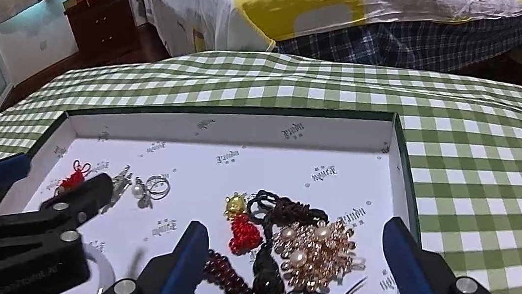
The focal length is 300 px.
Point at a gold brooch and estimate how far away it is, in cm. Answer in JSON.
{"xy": [318, 255], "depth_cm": 15.4}
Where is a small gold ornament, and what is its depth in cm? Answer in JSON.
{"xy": [235, 203], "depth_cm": 19.4}
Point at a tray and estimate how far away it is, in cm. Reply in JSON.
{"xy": [343, 163], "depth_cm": 22.1}
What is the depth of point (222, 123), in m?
0.237
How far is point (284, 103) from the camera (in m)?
0.271
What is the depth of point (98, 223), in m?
0.190
